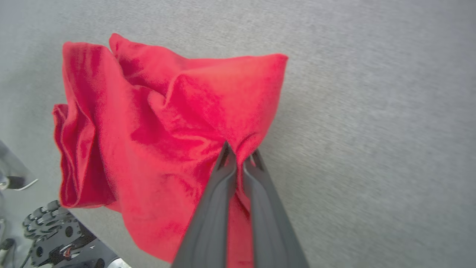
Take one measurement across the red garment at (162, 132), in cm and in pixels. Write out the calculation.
True size ≈ 17.8 cm
Edge pixels: (143, 250), (175, 53)
Apparent size = sqrt((175 - 143)^2 + (250 - 53)^2) = 200 px
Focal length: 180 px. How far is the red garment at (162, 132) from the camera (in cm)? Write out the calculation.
Depth = focal length * true size / apparent size = 180 * 17.8 / 200 = 16.0 cm
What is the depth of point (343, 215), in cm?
14.4
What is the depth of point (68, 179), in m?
0.16
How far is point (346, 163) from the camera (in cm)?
15.0
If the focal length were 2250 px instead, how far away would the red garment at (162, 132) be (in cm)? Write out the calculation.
Depth = focal length * true size / apparent size = 2250 * 17.8 / 200 = 200.2 cm
